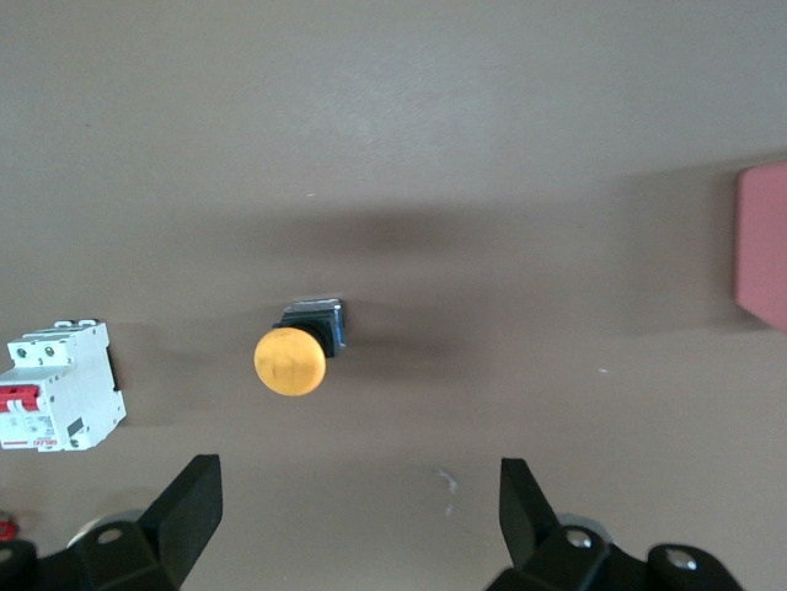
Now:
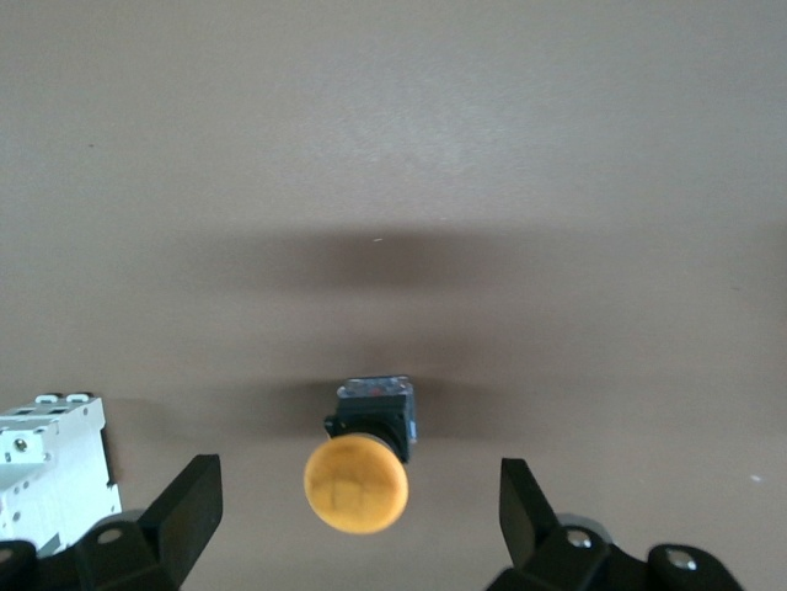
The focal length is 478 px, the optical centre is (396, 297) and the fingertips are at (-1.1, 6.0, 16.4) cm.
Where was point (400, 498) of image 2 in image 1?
[320, 368]
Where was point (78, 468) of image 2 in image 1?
[91, 373]
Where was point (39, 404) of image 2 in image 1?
[58, 327]
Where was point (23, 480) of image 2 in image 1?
[54, 375]
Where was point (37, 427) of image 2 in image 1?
[61, 339]
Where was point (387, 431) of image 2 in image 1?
[316, 330]
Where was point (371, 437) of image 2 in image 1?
[300, 330]
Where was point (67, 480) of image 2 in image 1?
[84, 380]
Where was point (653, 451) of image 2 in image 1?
[527, 352]
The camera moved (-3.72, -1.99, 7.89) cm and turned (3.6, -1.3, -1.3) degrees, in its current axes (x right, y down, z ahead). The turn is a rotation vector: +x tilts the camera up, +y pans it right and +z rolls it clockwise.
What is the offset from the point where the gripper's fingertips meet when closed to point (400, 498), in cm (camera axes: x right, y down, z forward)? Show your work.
Same point in image 1: (320, 368)
Lens distortion: small
Without the rotation = (320, 368) rotated by (-3.6, 1.3, 1.3) degrees = (328, 397)
Parallax in y = 397 − 498 = -101 px
Pixels from centre = 397 − 297 = 100 px
Depth = (focal length × move down − pixels from centre × move ahead) ÷ parallax = (478 × (-1.99) − 100 × 7.89) ÷ (-101) = (-951.22 − 789) ÷ (-101) = -1740.22 ÷ (-101) = 17.2 cm
Right of the camera = (x − centre x) × depth ÷ focal length = (400 − 396) × 17.2 ÷ 478 = 0.1 cm
Down from the camera = (y − centre y) × depth ÷ focal length = (498 − 297) × 17.2 ÷ 478 = 7.2 cm
From the fingertips = (right, down, depth) − fingertips = (0.1, 7.2, 17.2) − (-1.1, 6.0, 16.4) = (1.2, 1.2, 0.8) cm
Between the fingers? maybe
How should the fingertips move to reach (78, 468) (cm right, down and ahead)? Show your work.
Same point in image 1: (91, 373)
Lens distortion: small
Without the rotation = (91, 373) rotated by (-3.6, 1.3, 1.3) degrees = (101, 396)
Parallax in y = 396 − 468 = -72 px
Pixels from centre = 396 − 297 = 99 px
Depth = (focal length × move down − pixels from centre × move ahead) ÷ parallax = (478 × (-1.99) − 99 × 7.89) ÷ (-72) = (-951.22 − 781.11) ÷ (-72) = -1732.33 ÷ (-72) = 24.1 cm
Right of the camera ≈ -16.3 cm
Down from the camera ≈ 8.7 cm
From the fingertips = (right, down, depth) − fingertips = (-16.3, 8.7, 24.1) − (-1.1, 6.0, 16.4) = (-15.2, 2.7, 7.7) cm
Between the fingers? no
